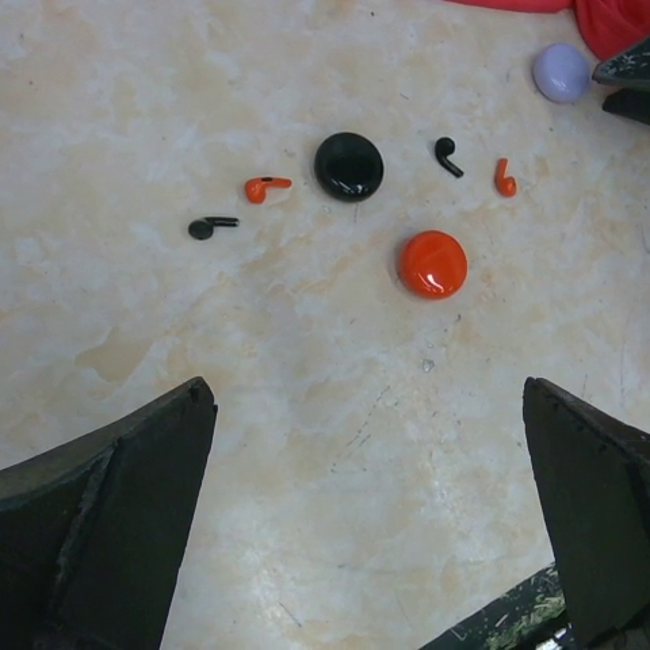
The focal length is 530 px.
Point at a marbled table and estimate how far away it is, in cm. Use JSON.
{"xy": [90, 81], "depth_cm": 33.5}
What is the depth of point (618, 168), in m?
0.457
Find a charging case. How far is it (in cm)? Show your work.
Location: (348, 165)
Edges: (315, 162), (383, 172)
Size in pixels = √((383 − 315)² + (172 − 162)²) = 69 px
Physical size ≈ 4.8 cm
Distance from the camera = focal length × physical size ÷ size in pixels = 530 × 4.8 ÷ 69 = 36.9 cm
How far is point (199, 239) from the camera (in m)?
0.336
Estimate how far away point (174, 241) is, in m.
0.334
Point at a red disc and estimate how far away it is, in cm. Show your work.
Location: (434, 264)
Edges: (397, 265), (467, 265)
Size in pixels = 467 − 397 = 70 px
Physical size ≈ 5.0 cm
Distance from the camera = focal length × physical size ÷ size in pixels = 530 × 5.0 ÷ 70 = 37.9 cm
